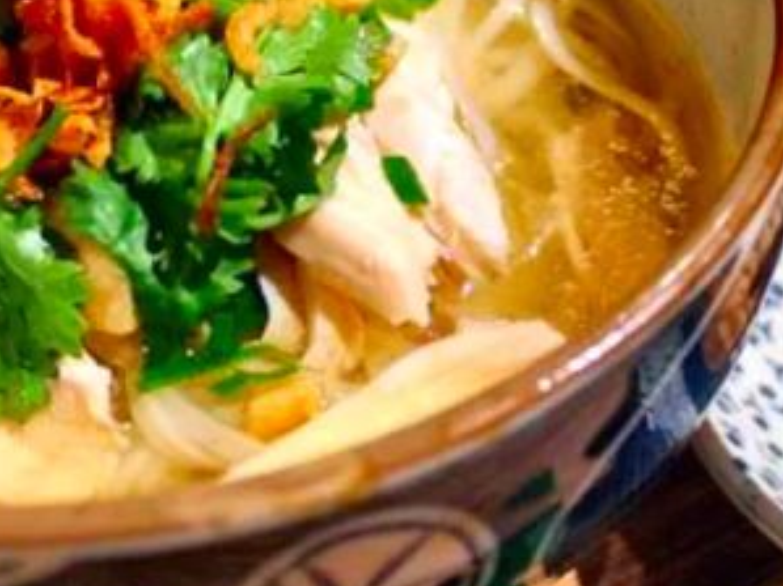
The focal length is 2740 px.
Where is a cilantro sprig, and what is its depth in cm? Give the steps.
Pixel: (221, 181)
Edge pixels: (142, 388), (320, 9)
Span in pixels = √((320 − 142)² + (388 − 9)²) = 419 px
Real span ≈ 5.2 cm
Distance = focal length × real span / span in pixels = 2740 × 5.2 / 419 = 34.0 cm
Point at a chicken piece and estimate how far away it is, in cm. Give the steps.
Pixel: (412, 391)
Edge pixels: (226, 477), (551, 325)
Span in pixels = √((551 − 226)² + (477 − 325)²) = 359 px
Real span ≈ 4.3 cm
Distance = focal length × real span / span in pixels = 2740 × 4.3 / 359 = 32.8 cm
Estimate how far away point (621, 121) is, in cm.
38.9
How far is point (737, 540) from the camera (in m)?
0.376
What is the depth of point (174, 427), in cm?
33.4
